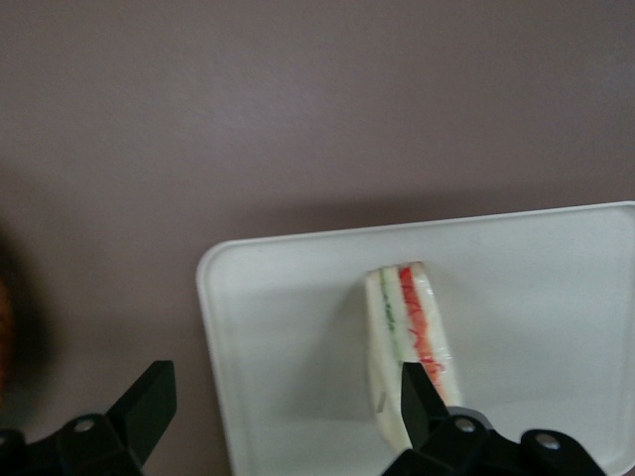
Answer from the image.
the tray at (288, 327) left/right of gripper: left
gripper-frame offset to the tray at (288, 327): left by 0.6 inches, down by 1.9 inches and forward by 6.4 inches
